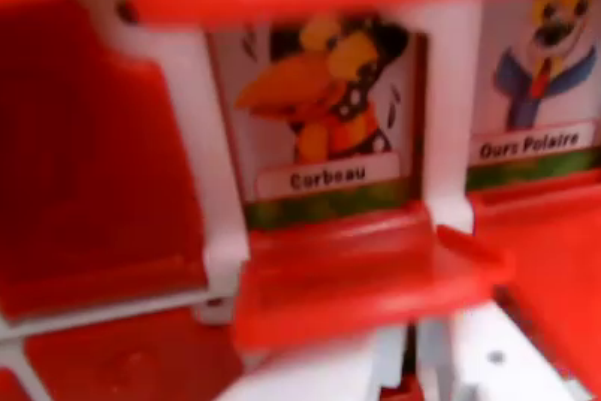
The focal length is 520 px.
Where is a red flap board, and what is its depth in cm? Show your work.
Location: (341, 277)
Edge pixels: (238, 297), (481, 250)
Apparent size = sqrt((481 - 238)^2 + (297 - 250)^2) = 248 px
Actual size: about 3.1 cm
Depth = focal length * actual size / apparent size = 520 * 3.1 / 248 = 6.5 cm
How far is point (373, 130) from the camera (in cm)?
7.1
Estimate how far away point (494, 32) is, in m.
0.067
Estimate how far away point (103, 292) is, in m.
0.067
